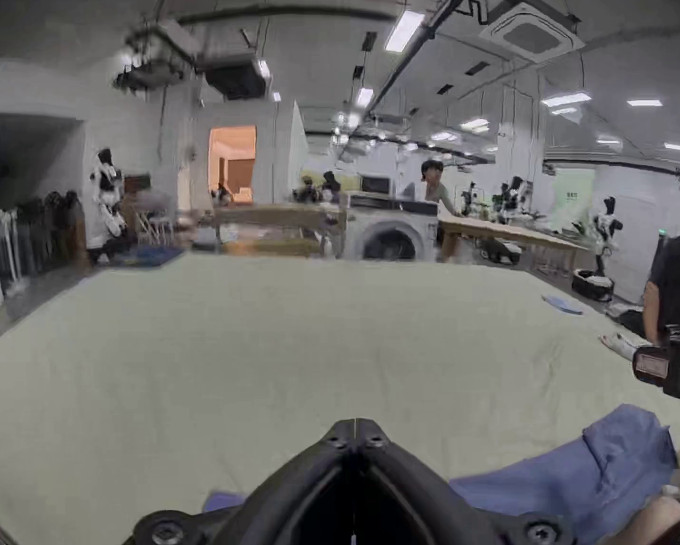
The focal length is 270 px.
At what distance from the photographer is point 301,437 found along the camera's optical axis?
27.7 cm

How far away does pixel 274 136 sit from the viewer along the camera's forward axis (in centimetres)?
575.6

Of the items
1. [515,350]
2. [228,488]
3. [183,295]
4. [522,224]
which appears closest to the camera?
[228,488]

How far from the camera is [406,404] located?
1.120 feet

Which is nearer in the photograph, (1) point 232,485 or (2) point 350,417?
(1) point 232,485

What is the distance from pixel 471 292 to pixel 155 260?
3.680 feet

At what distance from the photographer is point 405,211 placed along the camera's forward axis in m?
1.612

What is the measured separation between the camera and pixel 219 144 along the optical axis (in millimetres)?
5694

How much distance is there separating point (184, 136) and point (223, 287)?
6156mm

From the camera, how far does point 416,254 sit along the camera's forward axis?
172.0 cm

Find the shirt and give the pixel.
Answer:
(586,475)

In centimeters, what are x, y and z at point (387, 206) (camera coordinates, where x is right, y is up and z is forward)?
(28.4, 39.9, 159.4)

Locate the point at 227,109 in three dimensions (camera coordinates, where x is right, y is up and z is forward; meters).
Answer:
(-2.634, 3.878, 5.387)

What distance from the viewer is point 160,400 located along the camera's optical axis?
0.967ft

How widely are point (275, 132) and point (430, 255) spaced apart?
552.2 cm

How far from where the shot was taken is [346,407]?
331mm

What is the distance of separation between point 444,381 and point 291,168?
6713 millimetres

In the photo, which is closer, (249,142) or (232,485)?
(232,485)
